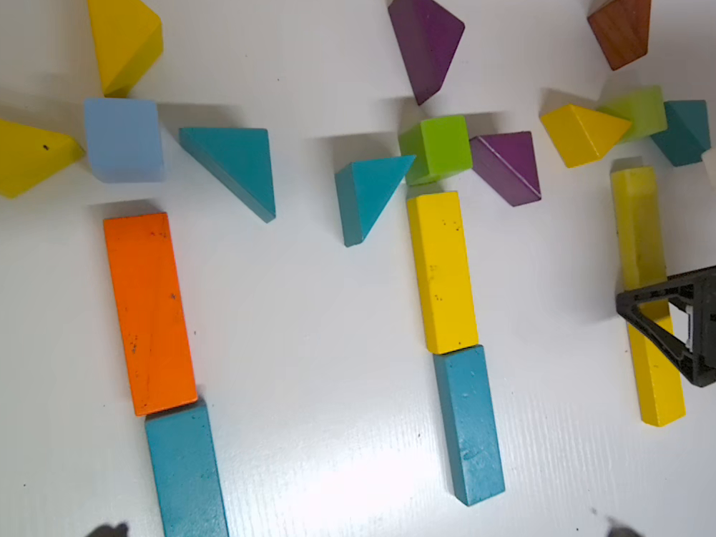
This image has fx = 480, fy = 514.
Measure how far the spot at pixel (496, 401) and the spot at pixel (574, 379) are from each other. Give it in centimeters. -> ~6.6 cm
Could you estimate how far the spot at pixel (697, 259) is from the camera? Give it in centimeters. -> ~38.4 cm
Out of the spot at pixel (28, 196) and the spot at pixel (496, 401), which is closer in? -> the spot at pixel (28, 196)
